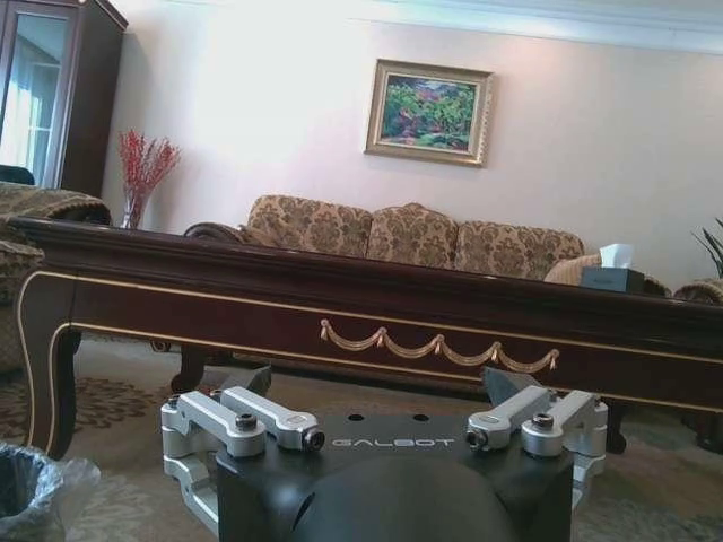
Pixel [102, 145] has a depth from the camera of 298 centimetres.
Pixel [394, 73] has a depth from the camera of 299 centimetres.
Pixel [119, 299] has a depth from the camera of 86 centimetres.
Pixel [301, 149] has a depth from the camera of 302 centimetres.
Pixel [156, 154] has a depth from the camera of 298 centimetres.
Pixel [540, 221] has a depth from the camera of 292 centimetres.
